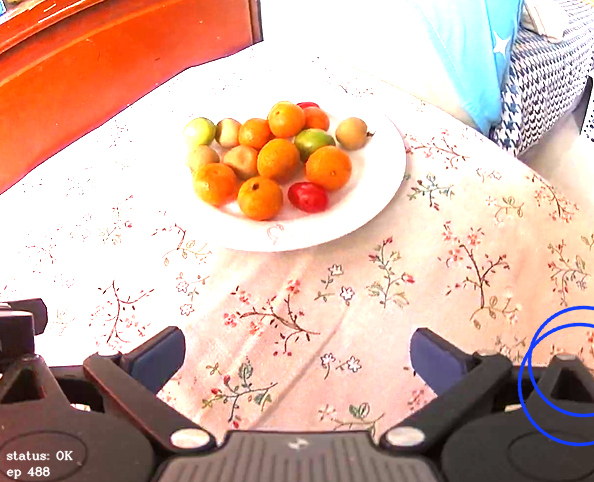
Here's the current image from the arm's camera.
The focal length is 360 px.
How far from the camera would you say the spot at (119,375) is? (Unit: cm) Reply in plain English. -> Looks like 7.4 centimetres.
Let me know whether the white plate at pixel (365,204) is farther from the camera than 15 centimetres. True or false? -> true
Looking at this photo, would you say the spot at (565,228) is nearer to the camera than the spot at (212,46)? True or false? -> true
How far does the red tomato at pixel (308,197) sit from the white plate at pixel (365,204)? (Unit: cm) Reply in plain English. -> roughly 4.1 centimetres
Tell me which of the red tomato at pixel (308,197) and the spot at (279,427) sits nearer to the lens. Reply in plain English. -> The spot at (279,427) is in front.
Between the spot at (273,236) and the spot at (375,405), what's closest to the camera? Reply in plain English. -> The spot at (375,405), by the look of it.
